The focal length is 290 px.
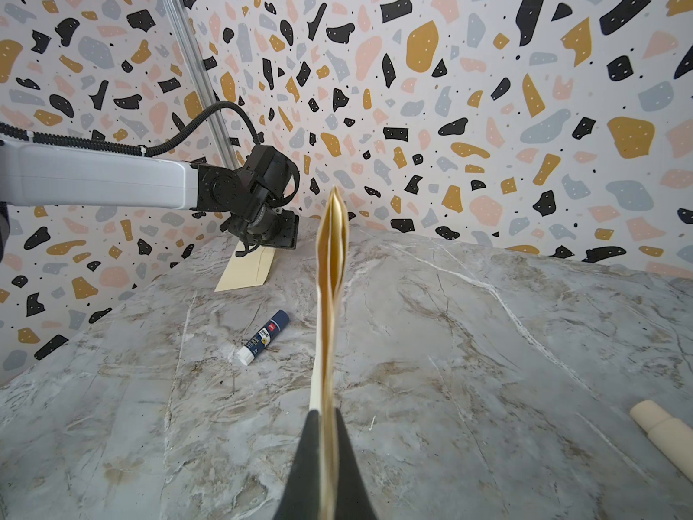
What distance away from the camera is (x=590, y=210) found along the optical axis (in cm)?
50.3

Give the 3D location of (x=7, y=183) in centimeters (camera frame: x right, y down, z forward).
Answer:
(-30.4, -6.4, 23.6)

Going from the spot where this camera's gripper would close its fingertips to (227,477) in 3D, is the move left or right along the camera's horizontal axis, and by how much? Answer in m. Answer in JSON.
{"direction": "left", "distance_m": 0.130}

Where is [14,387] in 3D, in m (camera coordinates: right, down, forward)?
(-0.596, 0.213, 0.477)

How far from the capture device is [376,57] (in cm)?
53.9

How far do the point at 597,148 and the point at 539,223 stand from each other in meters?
0.13

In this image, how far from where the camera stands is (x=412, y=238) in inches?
25.63

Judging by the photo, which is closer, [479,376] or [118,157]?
[118,157]

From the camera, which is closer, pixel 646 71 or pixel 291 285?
pixel 646 71

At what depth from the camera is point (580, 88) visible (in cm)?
43.3

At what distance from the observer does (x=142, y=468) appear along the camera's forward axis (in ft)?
1.14

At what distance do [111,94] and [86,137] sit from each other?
4.23 inches

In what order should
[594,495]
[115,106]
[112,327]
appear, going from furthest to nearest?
[115,106]
[112,327]
[594,495]

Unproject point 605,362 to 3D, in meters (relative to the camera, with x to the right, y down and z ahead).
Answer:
(0.311, 0.116, 0.382)

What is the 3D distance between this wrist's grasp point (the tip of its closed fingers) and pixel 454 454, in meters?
0.29

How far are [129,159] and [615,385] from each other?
1.954 feet

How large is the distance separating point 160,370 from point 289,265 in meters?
0.30

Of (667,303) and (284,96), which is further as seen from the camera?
(284,96)

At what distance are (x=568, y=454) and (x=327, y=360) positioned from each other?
34.4 centimetres

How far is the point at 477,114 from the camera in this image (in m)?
0.51

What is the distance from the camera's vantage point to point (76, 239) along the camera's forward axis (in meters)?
0.59

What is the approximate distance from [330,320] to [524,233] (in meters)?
0.58

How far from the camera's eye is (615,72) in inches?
16.11

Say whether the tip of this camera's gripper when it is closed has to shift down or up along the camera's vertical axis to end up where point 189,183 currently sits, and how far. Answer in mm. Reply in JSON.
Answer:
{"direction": "up", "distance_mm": 139}

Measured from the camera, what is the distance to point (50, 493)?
336 millimetres

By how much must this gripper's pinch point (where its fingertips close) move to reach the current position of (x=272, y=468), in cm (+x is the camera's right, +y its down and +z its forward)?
(-7.7, 17.3, 23.5)

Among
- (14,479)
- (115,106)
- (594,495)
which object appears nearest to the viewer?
(594,495)
